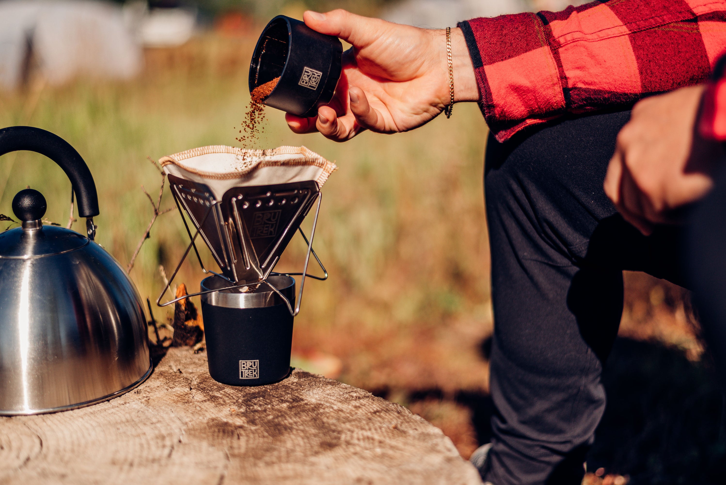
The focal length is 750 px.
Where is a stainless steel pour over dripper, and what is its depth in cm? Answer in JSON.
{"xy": [248, 231], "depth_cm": 60.6}
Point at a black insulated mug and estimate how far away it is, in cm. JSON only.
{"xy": [248, 331], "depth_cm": 61.2}
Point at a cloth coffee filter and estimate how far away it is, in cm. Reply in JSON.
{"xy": [248, 167], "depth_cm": 56.8}
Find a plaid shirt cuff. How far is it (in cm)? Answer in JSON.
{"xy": [513, 72], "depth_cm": 67.4}
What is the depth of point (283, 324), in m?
0.63
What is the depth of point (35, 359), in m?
0.56
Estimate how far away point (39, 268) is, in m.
0.57
